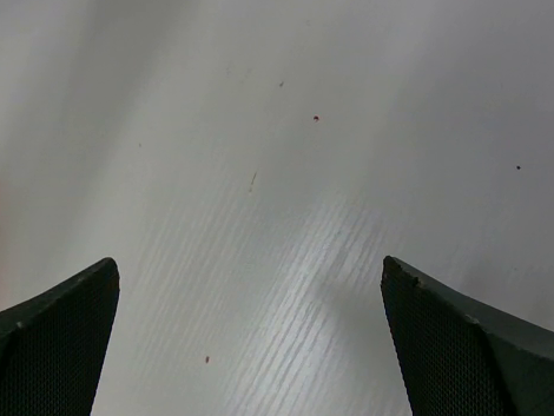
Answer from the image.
Operator: Can you tell if the point at (315, 316) is more than 430 millimeters away from the camera?
Robot: No
Operator: Compare the point at (1, 151) with the point at (155, 198): which one is closer to the camera? Use a full sentence.
Robot: Between the point at (1, 151) and the point at (155, 198), the one closer to the camera is the point at (155, 198).
Operator: I need the actual distance from the point at (287, 302) to the point at (1, 151), not the on-screen one. Answer in mm. Use a full sentence.
Robot: A string stretched from the point at (287, 302) to the point at (1, 151) would measure 260 millimeters.
Operator: Which lies at the greater depth: the point at (302, 11) or the point at (455, 99)? Use a full sentence.
Robot: Between the point at (302, 11) and the point at (455, 99), the object deeper in the scene is the point at (302, 11).
